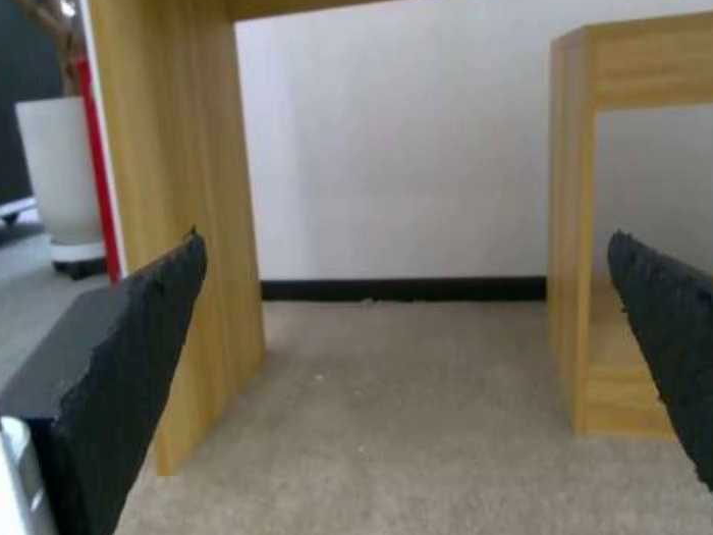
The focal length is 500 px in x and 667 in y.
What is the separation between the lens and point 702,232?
1.185 meters

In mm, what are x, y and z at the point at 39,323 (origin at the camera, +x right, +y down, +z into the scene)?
(-977, 129, 1546)

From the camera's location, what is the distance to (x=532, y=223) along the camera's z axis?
1285mm

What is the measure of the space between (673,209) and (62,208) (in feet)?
6.476

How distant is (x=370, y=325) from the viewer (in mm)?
1284

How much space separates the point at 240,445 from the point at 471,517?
0.427 meters

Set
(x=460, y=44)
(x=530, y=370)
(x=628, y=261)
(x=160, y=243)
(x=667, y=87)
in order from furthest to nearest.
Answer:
(x=460, y=44), (x=530, y=370), (x=160, y=243), (x=667, y=87), (x=628, y=261)

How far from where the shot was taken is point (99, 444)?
0.078 m

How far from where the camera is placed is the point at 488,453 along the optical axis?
816mm

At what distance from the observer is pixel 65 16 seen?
1890 mm

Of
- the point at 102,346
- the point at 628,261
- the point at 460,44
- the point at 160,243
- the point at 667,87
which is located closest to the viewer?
the point at 102,346

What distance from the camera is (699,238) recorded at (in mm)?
1189

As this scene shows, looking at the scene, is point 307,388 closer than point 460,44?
Yes

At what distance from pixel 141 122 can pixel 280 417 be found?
0.475 metres

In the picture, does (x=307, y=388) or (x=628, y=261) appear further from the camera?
(x=307, y=388)

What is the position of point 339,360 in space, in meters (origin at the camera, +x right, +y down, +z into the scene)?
(-0.037, 0.159, 1.141)

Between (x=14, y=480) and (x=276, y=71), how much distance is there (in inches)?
54.76

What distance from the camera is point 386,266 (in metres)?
1.399

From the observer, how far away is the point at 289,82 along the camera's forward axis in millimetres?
1371

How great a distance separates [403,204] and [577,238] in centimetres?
61.5

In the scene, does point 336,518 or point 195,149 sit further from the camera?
point 195,149

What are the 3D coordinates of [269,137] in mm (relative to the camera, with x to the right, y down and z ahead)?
(-247, -280, 1414)

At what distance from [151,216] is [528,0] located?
3.115 ft
